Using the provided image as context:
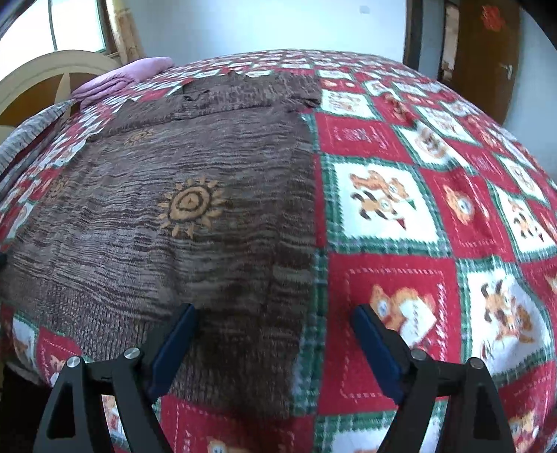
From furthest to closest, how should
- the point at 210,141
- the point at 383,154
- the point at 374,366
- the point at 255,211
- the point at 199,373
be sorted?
1. the point at 210,141
2. the point at 383,154
3. the point at 255,211
4. the point at 199,373
5. the point at 374,366

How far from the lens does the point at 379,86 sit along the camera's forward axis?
371mm

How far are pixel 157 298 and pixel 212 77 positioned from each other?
0.51m

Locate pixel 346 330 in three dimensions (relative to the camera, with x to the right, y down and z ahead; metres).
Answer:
(0.037, 0.054, 0.108)

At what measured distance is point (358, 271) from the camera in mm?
126

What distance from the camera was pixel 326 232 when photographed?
0.14 metres

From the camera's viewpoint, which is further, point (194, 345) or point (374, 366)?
point (194, 345)

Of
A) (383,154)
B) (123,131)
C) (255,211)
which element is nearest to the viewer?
(255,211)

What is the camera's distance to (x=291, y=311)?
0.369 ft

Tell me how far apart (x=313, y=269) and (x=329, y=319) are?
30mm

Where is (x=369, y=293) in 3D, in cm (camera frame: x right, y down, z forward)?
(5.2, 3.7, 11.9)

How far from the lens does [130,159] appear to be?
233 mm

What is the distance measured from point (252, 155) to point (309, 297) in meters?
0.13

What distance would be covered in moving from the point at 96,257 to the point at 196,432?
147 millimetres

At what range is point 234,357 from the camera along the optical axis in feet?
0.33

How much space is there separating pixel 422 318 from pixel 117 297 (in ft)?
0.64

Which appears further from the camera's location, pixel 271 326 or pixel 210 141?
pixel 210 141

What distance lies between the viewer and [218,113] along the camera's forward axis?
28.0 centimetres

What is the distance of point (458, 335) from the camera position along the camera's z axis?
0.10 metres

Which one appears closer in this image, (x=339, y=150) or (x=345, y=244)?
(x=345, y=244)

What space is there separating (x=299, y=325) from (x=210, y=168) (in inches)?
5.71

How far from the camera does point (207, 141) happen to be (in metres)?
0.22

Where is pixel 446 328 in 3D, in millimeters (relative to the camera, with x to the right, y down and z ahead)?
(104, 60, 102)
